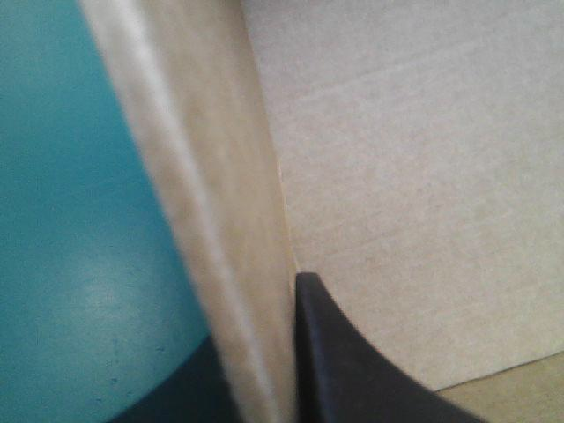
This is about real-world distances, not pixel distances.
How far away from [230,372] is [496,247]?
18.2cm

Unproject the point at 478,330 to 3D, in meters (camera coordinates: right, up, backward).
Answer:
(0.099, -0.070, -0.218)

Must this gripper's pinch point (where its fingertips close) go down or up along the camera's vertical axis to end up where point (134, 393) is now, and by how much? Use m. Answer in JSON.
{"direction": "down", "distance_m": 0.076}

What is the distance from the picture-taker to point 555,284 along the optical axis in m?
0.214

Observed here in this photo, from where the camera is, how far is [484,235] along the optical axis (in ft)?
0.704

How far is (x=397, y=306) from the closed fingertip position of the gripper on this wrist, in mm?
116

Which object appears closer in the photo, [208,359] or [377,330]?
[208,359]

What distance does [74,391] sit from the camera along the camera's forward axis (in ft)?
0.764

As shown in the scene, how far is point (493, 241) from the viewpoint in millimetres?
214

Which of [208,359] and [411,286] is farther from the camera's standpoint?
[411,286]

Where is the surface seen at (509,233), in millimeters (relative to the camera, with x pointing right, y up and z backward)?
(112, -21, -214)

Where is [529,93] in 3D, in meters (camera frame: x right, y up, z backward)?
(0.119, 0.046, -0.208)

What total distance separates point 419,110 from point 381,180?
38 millimetres

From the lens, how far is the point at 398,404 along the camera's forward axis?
6.1 cm

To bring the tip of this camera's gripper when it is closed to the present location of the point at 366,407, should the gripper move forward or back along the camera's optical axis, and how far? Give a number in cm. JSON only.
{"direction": "back", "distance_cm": 6.0}

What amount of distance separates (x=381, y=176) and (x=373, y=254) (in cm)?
3.9

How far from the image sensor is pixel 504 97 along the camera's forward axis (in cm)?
21.0

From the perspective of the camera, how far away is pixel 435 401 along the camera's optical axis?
6.2cm

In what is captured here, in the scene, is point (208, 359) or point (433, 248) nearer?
point (208, 359)

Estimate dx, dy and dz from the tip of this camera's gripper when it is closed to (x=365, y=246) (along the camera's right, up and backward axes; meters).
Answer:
(0.042, 0.003, -0.098)

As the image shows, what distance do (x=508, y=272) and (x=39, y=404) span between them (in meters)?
0.251

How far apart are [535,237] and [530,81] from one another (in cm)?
7.5

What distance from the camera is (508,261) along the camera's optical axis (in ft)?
0.704

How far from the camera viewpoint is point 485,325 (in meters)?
0.217
